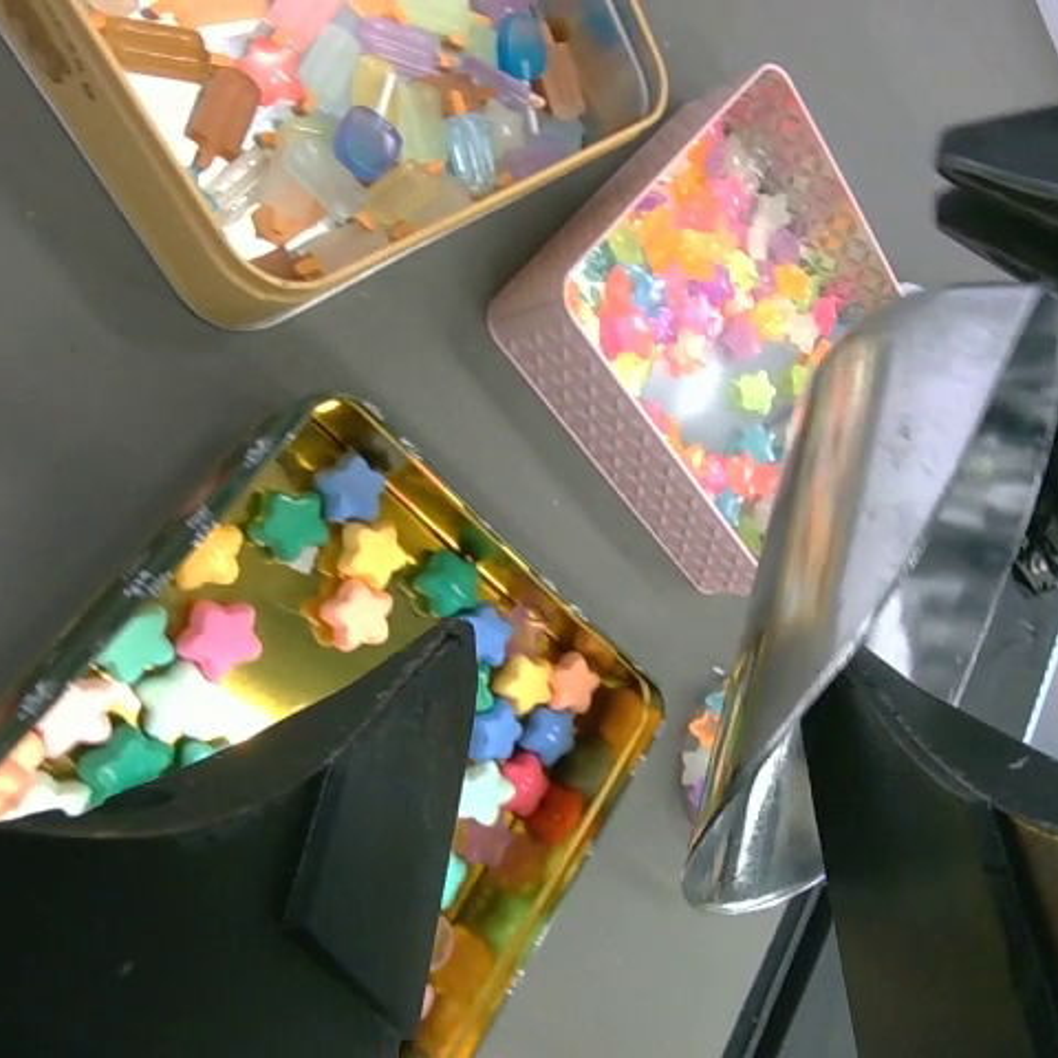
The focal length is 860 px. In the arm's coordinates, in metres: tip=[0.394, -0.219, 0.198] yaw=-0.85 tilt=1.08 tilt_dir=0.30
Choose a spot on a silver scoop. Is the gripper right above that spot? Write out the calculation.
Silver scoop: pixel (918, 457)
Going straight down, the gripper lands at: (331, 615)
Error right in the picture ≈ 0.012 m
Error up in the picture ≈ 0.027 m
Picture right, in the arm's axes = (cos(yaw), sin(yaw)) = (cos(-0.85), sin(-0.85)) = (0.660, -0.751)
Picture up, in the arm's axes = (-sin(yaw), cos(yaw)) = (0.751, 0.660)
Move = error right × picture right + error up × picture up = 0.012 × (0.660, -0.751) + 0.027 × (0.751, 0.660) = (0.028, 0.009) m
Target = tip + move = (0.394, -0.219) + (0.028, 0.009) = (0.422, -0.210) m
Length of the move = √(0.028² + 0.009²) = 0.029 m
Lined up (within 0.02 m)? 0.029 ≥ 0.02, so no
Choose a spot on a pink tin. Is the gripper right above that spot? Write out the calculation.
Pink tin: pixel (673, 320)
Going straight down, the gripper lands at: (331, 615)
Error right in the picture ≈ 0.148 m
Error up in the picture ≈ 0.126 m
Picture right, in the arm's axes = (cos(yaw), sin(yaw)) = (cos(-0.85), sin(-0.85)) = (0.660, -0.751)
Picture up, in the arm's axes = (-sin(yaw), cos(yaw)) = (0.751, 0.660)
Move = error right × picture right + error up × picture up = 0.148 × (0.660, -0.751) + 0.126 × (0.751, 0.660) = (0.192, -0.028) m
Target = tip + move = (0.394, -0.219) + (0.192, -0.028) = (0.586, -0.247) m
Length of the move = √(0.192² + (-0.028)²) = 0.194 m
Lined up (within 0.02 m)? 0.194 ≥ 0.02, so no
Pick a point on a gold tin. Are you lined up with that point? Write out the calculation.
Gold tin: pixel (501, 913)
Going straight down, the gripper lands at: (331, 615)
Error right in the picture ≈ 0.065 m
Error up in the picture ≈ -0.110 m
Picture right, in the arm's axes = (cos(yaw), sin(yaw)) = (cos(-0.85), sin(-0.85)) = (0.660, -0.751)
Picture up, in the arm's axes = (-sin(yaw), cos(yaw)) = (0.751, 0.660)
Move = error right × picture right + error up × picture up = 0.065 × (0.660, -0.751) + (-0.110) × (0.751, 0.660) = (-0.040, -0.121) m
Target = tip + move = (0.394, -0.219) + (-0.040, -0.121) = (0.354, -0.340) m
Length of the move = √((-0.040)² + (-0.121)²) = 0.127 m
Lined up (within 0.02 m)? 0.127 ≥ 0.02, so no
